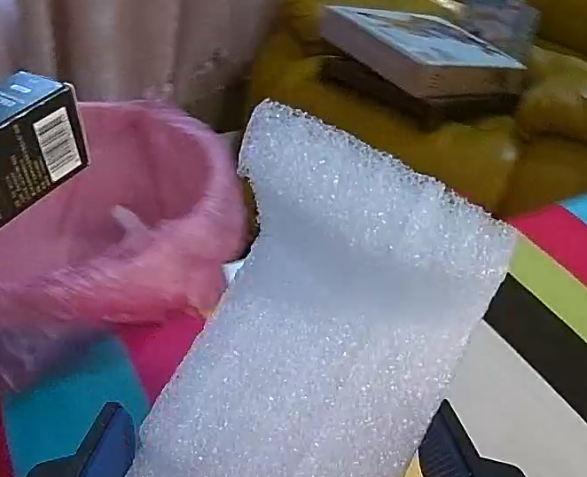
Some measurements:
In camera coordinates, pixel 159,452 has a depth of 109 mm.
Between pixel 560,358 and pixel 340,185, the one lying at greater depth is pixel 560,358.
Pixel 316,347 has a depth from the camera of 113 mm.
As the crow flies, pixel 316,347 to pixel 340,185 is 36 mm.
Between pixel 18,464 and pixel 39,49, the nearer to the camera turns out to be pixel 18,464.
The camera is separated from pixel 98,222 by 446 mm.
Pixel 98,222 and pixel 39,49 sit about 671 mm from each other.
